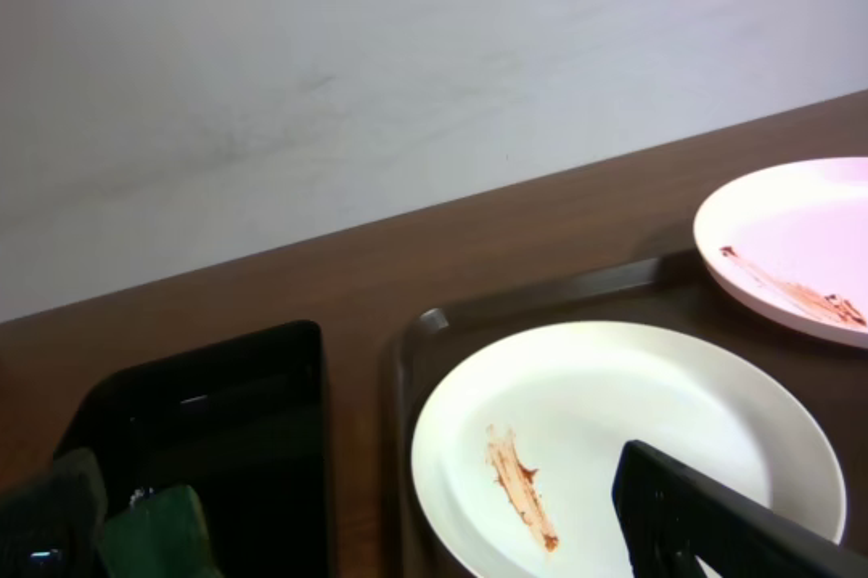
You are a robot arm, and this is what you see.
- Figure out whether the plate at (584, 386) lies left or right of the hand.
= right
- Can you tell me the distance from the gripper's fingers to the tray at (659, 291)? Measure in cm. Just the number.
= 35.3
- How far in the gripper's pointing direction does the plate at (584, 386) lie beyond the fingertips? Measure in cm. Just the number.
= 18.5
